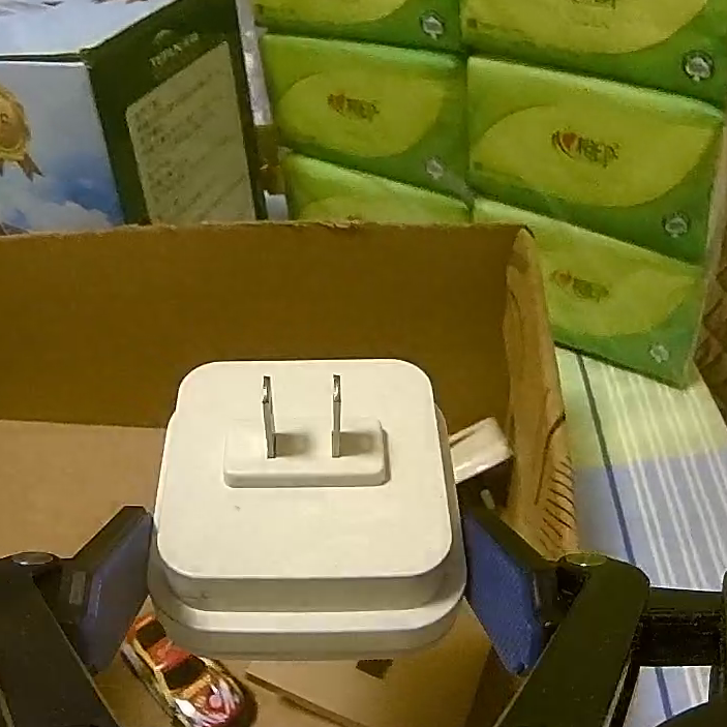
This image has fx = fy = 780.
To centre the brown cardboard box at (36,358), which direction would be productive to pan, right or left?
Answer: Left.
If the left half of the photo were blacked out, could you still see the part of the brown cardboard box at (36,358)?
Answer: No.
